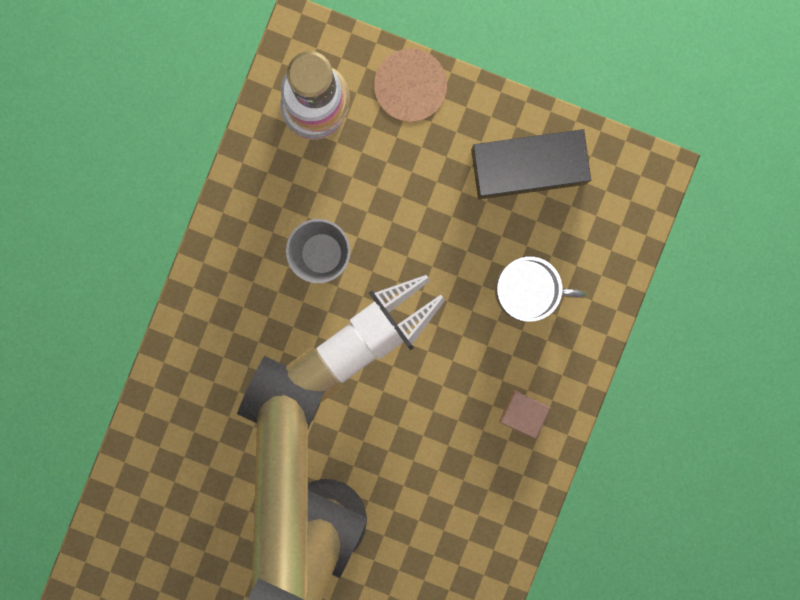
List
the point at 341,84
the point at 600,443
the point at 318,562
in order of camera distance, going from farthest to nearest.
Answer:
the point at 600,443, the point at 341,84, the point at 318,562

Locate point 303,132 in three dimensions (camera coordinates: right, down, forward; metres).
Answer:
(-0.125, -0.217, 2.514)

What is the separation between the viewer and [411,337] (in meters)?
2.42

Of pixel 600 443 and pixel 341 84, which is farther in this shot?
pixel 600 443

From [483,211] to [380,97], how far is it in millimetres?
201

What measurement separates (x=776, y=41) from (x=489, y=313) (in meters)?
0.96

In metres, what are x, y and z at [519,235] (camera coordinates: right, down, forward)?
(0.157, -0.084, 2.548)

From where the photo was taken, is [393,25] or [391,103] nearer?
[391,103]

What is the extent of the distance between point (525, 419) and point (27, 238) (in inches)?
43.02

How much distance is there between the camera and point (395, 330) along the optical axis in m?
2.42

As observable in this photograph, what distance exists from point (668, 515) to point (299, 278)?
0.96 metres

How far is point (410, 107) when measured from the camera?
2.54 m

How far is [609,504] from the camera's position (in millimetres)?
3220

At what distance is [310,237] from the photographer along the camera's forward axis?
2.54 meters

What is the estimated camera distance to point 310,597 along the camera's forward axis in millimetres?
2188

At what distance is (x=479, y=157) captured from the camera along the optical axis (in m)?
2.47

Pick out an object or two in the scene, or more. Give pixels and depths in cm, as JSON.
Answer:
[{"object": "box", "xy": [531, 164], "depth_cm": 246.5}, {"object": "cup", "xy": [318, 251], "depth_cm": 254.4}]

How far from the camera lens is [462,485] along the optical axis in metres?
2.55
